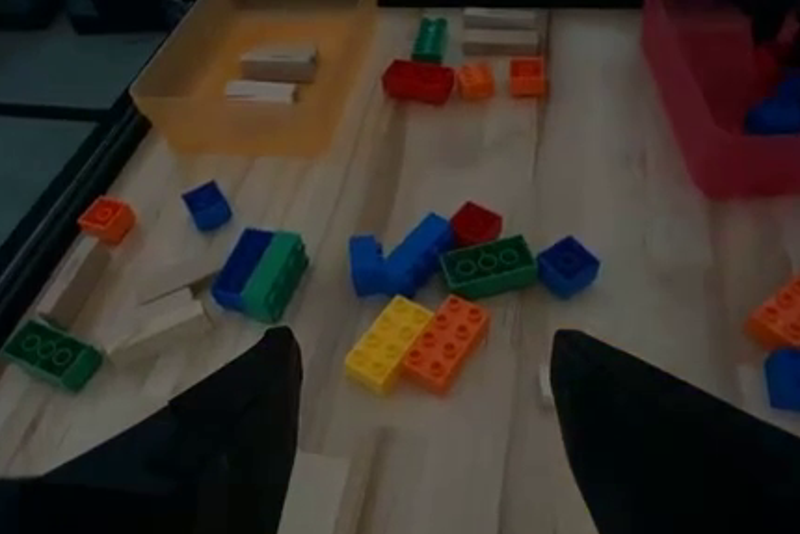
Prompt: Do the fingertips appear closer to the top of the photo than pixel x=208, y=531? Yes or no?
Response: Yes.

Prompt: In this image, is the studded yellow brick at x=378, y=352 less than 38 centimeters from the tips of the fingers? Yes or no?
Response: Yes.

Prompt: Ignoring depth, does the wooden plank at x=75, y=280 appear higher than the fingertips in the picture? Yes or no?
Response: Yes.

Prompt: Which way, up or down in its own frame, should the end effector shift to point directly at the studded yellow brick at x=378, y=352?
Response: Go down.

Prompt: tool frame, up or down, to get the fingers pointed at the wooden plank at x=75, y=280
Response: Move down.

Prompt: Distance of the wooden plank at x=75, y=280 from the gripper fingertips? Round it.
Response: That's about 44 centimeters.

